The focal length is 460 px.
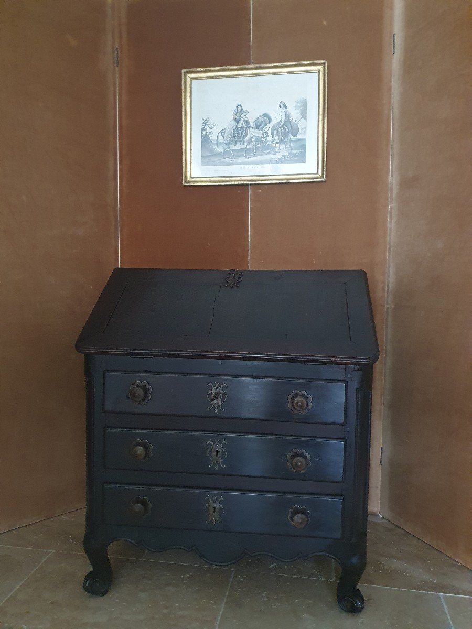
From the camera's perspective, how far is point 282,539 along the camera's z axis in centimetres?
186

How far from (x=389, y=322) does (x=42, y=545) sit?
2250mm

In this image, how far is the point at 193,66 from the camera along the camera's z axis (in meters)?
2.73

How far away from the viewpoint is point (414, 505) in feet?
8.30

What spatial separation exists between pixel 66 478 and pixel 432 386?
84.7 inches

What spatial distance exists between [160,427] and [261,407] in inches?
16.9

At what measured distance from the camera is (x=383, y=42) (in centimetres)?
257

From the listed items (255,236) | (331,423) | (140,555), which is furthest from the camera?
(255,236)

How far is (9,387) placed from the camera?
249cm

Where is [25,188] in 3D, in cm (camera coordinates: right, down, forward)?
(-115, -69, 250)

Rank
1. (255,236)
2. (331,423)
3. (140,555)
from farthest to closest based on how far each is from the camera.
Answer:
(255,236) → (140,555) → (331,423)

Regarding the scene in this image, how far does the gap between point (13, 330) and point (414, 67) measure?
259 centimetres

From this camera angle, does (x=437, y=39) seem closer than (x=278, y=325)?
No

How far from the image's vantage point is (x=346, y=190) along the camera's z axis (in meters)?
2.66

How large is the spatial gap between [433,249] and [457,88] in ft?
2.58

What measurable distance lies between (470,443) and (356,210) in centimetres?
138

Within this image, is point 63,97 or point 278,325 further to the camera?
point 63,97

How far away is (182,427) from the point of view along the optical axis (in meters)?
1.88

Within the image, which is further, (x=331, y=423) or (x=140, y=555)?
(x=140, y=555)

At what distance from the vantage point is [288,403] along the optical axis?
181 cm

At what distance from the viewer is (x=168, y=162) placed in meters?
2.80

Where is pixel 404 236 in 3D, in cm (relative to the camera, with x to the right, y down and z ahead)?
(94, -44, 256)

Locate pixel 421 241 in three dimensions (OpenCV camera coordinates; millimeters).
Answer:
(997, -392, 2461)
